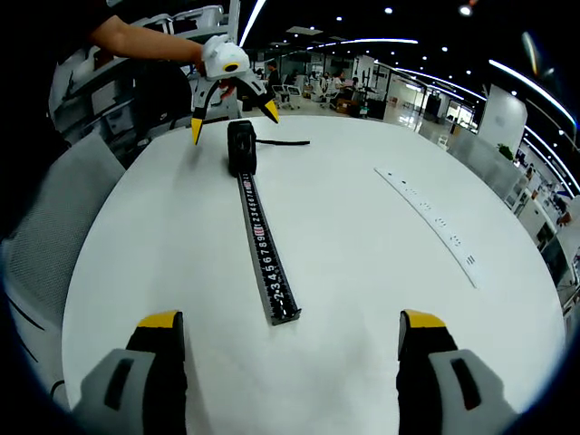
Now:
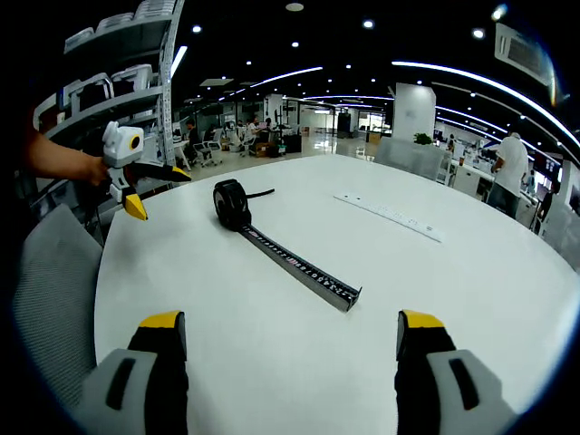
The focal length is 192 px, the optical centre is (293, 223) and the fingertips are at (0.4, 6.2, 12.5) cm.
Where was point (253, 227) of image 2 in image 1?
[253, 176]
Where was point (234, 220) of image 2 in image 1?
[237, 165]
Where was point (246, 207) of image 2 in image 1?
[253, 152]
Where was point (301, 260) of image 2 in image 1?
[268, 233]
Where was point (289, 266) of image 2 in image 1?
[251, 237]
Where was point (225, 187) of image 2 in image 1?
[233, 127]
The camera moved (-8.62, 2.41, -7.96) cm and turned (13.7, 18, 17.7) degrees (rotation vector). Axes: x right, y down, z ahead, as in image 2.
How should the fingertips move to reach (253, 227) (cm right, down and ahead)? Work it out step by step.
In image 1: (253, 176)
Lens distortion: small
Corrected for the turn = (253, 176) rotated by (-13.7, -18, -17.7) degrees = (179, 245)
Shift in x = 179 - 253 = -74 px
Pixels from centre = 179 - 293 = -114 px
Depth = (focal length × move right - pixels from centre × move ahead) / shift = (192 × (-8.62) - (-114) × (-7.96)) / (-74) = (-1655.04 - 907.44) / (-74) = -2562.48 / (-74) = 34.6 cm
Right of the camera = (x - centre x) × depth / focal length = (253 - 293) × 34.6 / 192 = -7.2 cm
Down from the camera = (y - centre y) × depth / focal length = (227 - 223) × 34.6 / 192 = 0.7 cm
From the fingertips = (right, down, depth) - fingertips = (-7.2, 0.7, 34.6) - (0.4, 6.2, 12.5) = (-7.6, -5.5, 22.1) cm
Between the fingers? no
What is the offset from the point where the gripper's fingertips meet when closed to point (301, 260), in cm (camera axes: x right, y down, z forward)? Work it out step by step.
In image 1: (268, 233)
Lens distortion: small
Corrected for the turn = (268, 233) rotated by (-13.7, -18, -17.7) degrees = (212, 302)
Shift in x = 212 - 301 = -89 px
Pixels from centre = 212 - 293 = -81 px
Depth = (focal length × move right - pixels from centre × move ahead) / shift = (192 × (-8.62) - (-81) × (-7.96)) / (-89) = (-1655.04 - 644.76) / (-89) = -2299.8 / (-89) = 25.8 cm
Right of the camera = (x - centre x) × depth / focal length = (301 - 293) × 25.8 / 192 = 1.1 cm
Down from the camera = (y - centre y) × depth / focal length = (260 - 223) × 25.8 / 192 = 5.0 cm
From the fingertips = (right, down, depth) - fingertips = (1.1, 5.0, 25.8) - (0.4, 6.2, 12.5) = (0.7, -1.2, 13.3) cm
Between the fingers? no
